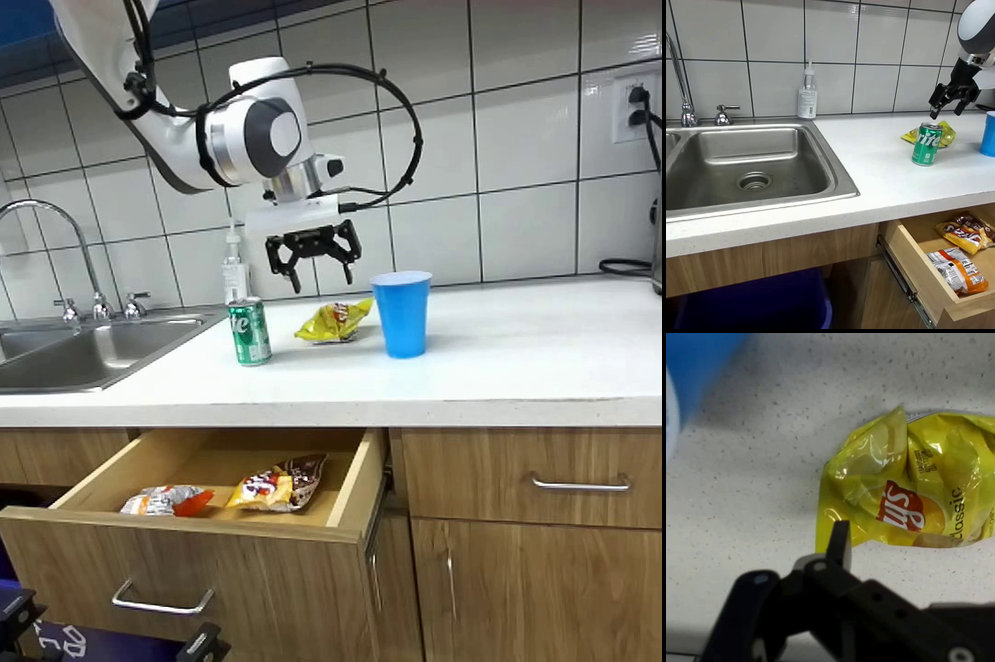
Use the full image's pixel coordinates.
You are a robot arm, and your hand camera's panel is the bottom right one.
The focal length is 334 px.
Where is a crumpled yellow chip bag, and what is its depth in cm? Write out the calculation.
Pixel: (920, 484)
Edge pixels: (917, 546), (931, 412)
Size in pixels = √((931 − 917)² + (546 − 412)²) = 135 px
Real size ≈ 9.5 cm
Depth = focal length × real size / size in pixels = 334 × 9.5 / 135 = 23.5 cm
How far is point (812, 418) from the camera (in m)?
0.235
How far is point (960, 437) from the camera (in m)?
0.218
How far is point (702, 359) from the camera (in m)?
0.126
